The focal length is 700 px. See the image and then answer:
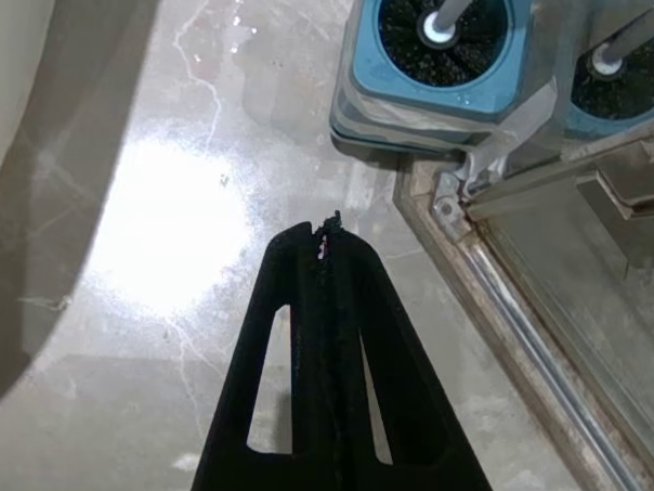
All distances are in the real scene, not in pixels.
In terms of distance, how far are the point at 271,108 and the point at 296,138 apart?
0.032 m

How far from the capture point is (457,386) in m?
0.581

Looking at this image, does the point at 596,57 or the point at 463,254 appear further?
the point at 463,254

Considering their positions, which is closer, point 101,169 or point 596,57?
point 596,57

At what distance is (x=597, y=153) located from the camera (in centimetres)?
32.5

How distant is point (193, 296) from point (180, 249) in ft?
0.131

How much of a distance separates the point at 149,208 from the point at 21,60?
0.504 feet

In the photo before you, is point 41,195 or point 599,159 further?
point 41,195

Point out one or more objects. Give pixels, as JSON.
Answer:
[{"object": "glass shower rail", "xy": [593, 434]}]

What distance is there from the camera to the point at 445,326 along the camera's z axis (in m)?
0.585

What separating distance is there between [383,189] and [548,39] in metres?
0.197

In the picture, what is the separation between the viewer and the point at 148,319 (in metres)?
0.558

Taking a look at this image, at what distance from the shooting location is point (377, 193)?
0.588 metres

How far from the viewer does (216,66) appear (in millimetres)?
581

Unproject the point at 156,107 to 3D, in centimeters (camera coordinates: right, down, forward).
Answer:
(-14.3, -11.4, 57.2)

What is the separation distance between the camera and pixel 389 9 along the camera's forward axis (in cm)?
44.3

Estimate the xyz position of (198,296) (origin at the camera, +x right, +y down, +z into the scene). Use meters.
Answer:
(-0.107, 0.042, 0.564)

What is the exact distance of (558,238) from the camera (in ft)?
1.541
